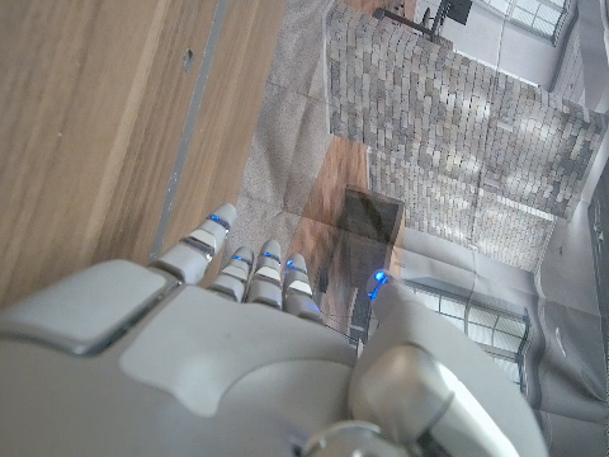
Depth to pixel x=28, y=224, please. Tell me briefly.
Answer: Pixel x=28, y=224 has a depth from the camera of 122 mm.
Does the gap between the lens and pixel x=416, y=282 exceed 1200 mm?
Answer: No
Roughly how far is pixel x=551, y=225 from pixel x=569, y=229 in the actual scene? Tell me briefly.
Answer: The real-world distance between pixel x=551, y=225 and pixel x=569, y=229 is approximately 46 mm.
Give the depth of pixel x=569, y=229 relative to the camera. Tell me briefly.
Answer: Pixel x=569, y=229 has a depth from the camera of 602 mm.
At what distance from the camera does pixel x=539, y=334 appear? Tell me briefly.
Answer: In this image, the depth of pixel x=539, y=334 is roughly 548 mm.
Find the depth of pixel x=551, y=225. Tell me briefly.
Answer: Measured from the camera, pixel x=551, y=225 is 599 mm away.
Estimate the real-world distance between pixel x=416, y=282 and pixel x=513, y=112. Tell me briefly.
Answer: The real-world distance between pixel x=416, y=282 and pixel x=513, y=112 is approximately 439 mm.
